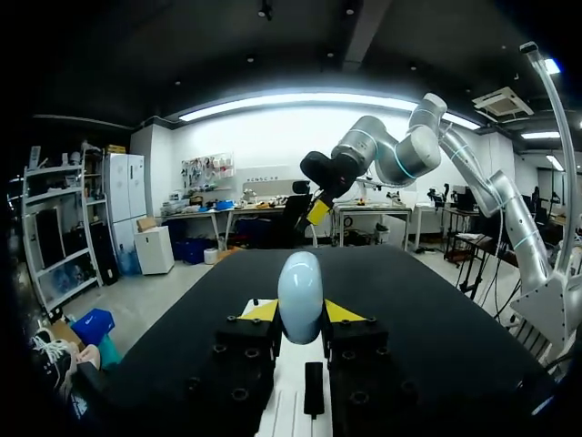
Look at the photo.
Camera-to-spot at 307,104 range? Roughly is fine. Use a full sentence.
The spot at 307,104 sits 2.8m from the camera.
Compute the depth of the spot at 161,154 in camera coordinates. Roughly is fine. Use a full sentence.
In this image, the depth of the spot at 161,154 is roughly 2.7m.
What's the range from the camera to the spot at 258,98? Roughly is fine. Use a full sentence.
The spot at 258,98 lies at roughly 2.4m from the camera.
